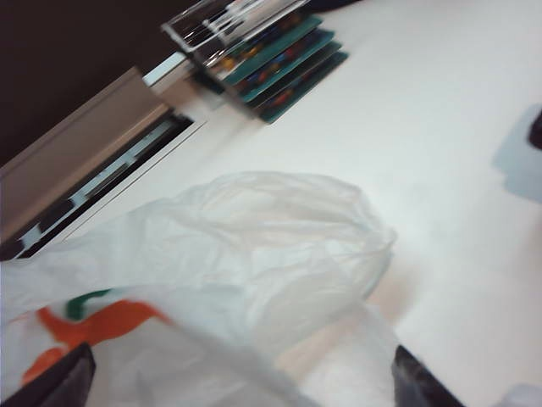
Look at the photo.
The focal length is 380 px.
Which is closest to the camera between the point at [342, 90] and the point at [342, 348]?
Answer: the point at [342, 348]
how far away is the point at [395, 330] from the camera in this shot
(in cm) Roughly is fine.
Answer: 25 cm
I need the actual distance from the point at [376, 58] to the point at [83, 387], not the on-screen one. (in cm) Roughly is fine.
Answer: 41 cm
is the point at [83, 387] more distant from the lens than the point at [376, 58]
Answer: no
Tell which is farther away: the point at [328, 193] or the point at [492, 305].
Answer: the point at [328, 193]
